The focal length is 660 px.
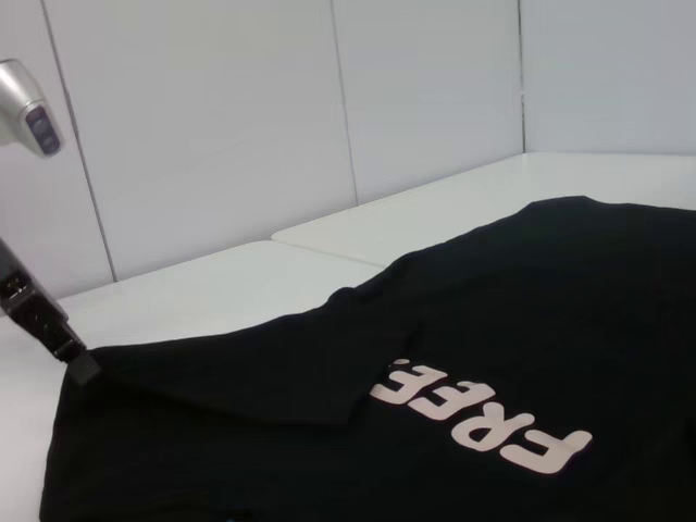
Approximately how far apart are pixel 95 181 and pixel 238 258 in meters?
0.195

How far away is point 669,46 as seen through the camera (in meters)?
1.008

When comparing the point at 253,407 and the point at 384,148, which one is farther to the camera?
the point at 384,148

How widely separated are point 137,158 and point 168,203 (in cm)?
7.0

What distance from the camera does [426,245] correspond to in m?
0.785

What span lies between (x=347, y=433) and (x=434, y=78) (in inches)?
32.37

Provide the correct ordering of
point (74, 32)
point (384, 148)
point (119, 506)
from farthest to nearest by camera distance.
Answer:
1. point (384, 148)
2. point (74, 32)
3. point (119, 506)

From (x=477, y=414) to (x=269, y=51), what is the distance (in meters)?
0.662

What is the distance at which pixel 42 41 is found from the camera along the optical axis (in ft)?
2.426

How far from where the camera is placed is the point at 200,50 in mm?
851

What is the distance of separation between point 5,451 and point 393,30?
812 mm

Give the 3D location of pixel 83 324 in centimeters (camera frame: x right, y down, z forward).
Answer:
(-28.2, 6.5, 69.0)

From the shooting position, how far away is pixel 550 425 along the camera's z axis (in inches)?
15.13

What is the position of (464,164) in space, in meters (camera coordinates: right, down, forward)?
(0.198, -0.176, 1.187)

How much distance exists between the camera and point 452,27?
1.105m

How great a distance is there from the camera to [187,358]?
0.536 m

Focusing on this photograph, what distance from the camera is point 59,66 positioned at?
0.754m

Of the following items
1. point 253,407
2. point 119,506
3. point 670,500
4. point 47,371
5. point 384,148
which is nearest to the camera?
point 670,500

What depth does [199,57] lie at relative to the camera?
852mm

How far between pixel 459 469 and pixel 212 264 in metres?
0.547

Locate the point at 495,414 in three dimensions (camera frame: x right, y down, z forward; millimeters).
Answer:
(86, 93, 403)

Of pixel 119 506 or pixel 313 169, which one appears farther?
pixel 313 169
